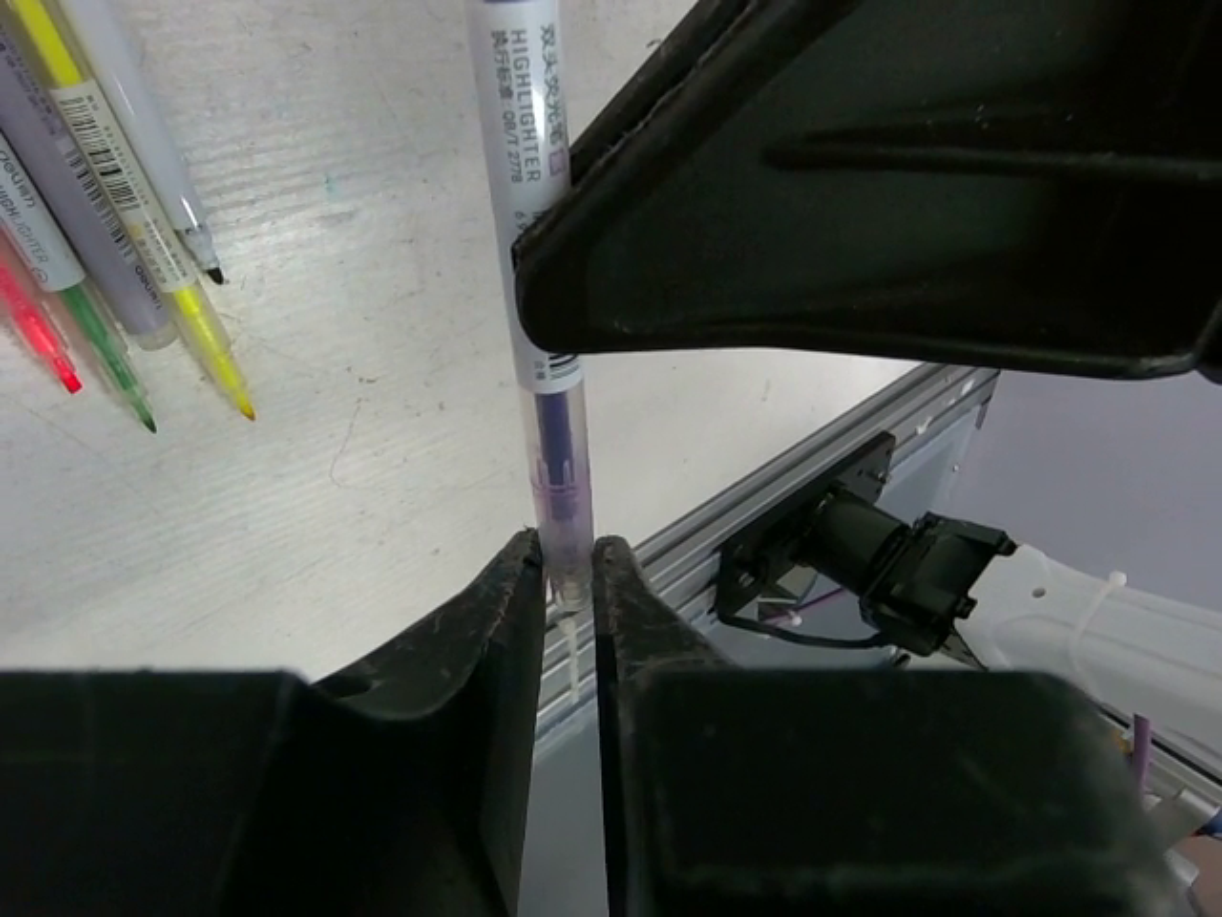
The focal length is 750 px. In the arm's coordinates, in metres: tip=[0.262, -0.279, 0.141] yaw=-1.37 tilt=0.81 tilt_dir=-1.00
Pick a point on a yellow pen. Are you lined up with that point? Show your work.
Yellow pen: at (79, 96)
Going straight down, the gripper lands at: (285, 347)
Error right in the image ≈ -0.032 m
Error up in the image ≈ 0.074 m
Image right, in the arm's axes = (cos(yaw), sin(yaw)) = (cos(-1.37), sin(-1.37)) = (0.199, -0.980)
Image up, in the arm's axes = (-sin(yaw), cos(yaw)) = (0.980, 0.199)
Move = error right * image right + error up * image up = -0.032 * (0.199, -0.980) + 0.074 * (0.980, 0.199) = (0.066, 0.046) m
Target = tip + move = (0.262, -0.279) + (0.066, 0.046) = (0.328, -0.233) m
Distance to move = sqrt(0.066^2 + 0.046^2) = 0.080 m
Lined up (within 0.02 m)? 0.080 >= 0.02, so no
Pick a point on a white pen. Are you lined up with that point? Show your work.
White pen: at (104, 39)
Going straight down, the gripper lands at: (285, 347)
Error right in the image ≈ -0.022 m
Error up in the image ≈ 0.083 m
Image right, in the arm's axes = (cos(yaw), sin(yaw)) = (cos(-1.37), sin(-1.37)) = (0.199, -0.980)
Image up, in the arm's axes = (-sin(yaw), cos(yaw)) = (0.980, 0.199)
Move = error right * image right + error up * image up = -0.022 * (0.199, -0.980) + 0.083 * (0.980, 0.199) = (0.077, 0.038) m
Target = tip + move = (0.262, -0.279) + (0.077, 0.038) = (0.339, -0.241) m
Distance to move = sqrt(0.077^2 + 0.038^2) = 0.086 m
Lined up (within 0.02 m)? 0.086 >= 0.02, so no
